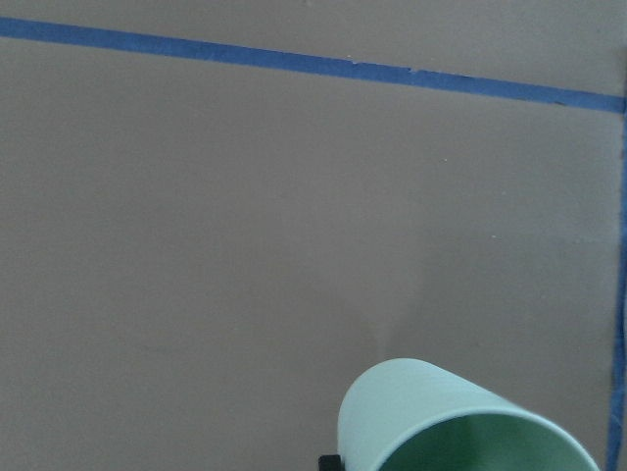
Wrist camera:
<question>From the camera, how far is pixel column 353, row 241?</question>
<answer>It's roughly 24.2 centimetres from the lens.</answer>
<question>How far apart are pixel column 132, row 110 and pixel column 131, row 444 in real space, point to point?</question>
<answer>approx 16.7 centimetres</answer>
<question>How far is pixel column 397, row 320 from where the picture was taken?</question>
<answer>24.3 centimetres.</answer>
<question>What distance is pixel column 131, row 444 from the camera at?</question>
<answer>The camera is 22.6 centimetres from pixel column 131, row 444.</answer>
<question>Work out how far pixel column 132, row 110 is from the camera's viewpoint.</question>
<answer>Pixel column 132, row 110 sits about 23.0 centimetres away.</answer>
<question>Next, the distance between pixel column 64, row 63 and pixel column 353, row 241.</question>
<answer>About 17.2 centimetres.</answer>
<question>From the camera's point of view, is pixel column 254, row 443 more than 40 centimetres away? Return a boolean.</question>
<answer>False</answer>
